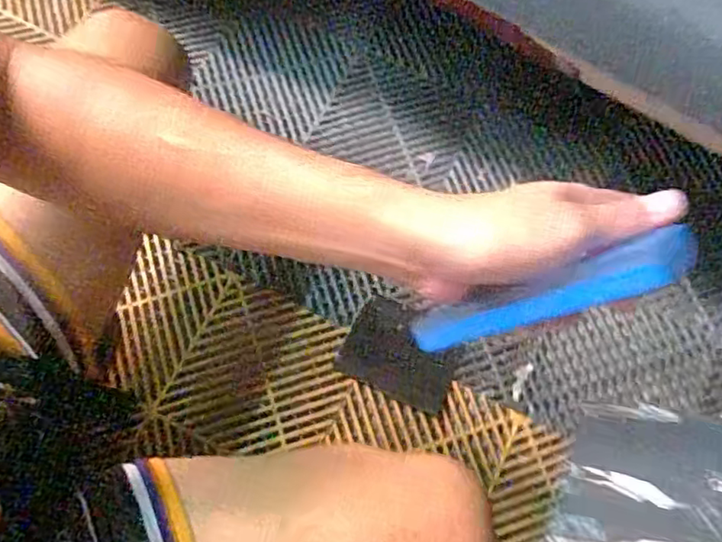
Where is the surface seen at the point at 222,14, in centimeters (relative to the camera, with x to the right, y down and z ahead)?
(-19.6, -36.2, 85.6)

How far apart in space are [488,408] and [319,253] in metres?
0.474

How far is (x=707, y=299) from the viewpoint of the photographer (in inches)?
29.15

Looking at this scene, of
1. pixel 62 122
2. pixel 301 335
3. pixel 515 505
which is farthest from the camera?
pixel 301 335

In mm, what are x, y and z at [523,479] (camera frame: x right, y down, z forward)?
(187, 240, 700)

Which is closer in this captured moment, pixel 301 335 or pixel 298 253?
pixel 298 253

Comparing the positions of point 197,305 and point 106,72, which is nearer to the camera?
point 106,72

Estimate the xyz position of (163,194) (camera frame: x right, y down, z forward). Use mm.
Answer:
(-106, -41, 326)

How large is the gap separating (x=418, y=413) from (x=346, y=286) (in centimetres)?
18.0

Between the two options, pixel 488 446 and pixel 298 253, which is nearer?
pixel 298 253

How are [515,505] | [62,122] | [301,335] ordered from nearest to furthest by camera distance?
[62,122] → [515,505] → [301,335]

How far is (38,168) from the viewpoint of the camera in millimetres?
323

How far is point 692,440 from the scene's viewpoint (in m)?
0.781

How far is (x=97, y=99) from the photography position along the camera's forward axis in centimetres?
31.2

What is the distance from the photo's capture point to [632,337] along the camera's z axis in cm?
76.4

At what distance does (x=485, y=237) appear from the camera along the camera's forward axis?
0.965 feet

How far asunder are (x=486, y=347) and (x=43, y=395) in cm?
49.8

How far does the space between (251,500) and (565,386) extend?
456 millimetres

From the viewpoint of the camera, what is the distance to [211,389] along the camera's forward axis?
73.5 cm

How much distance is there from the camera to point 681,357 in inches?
29.88

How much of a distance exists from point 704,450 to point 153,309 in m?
0.724

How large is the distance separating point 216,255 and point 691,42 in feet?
1.849

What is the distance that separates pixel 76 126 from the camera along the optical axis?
0.313m
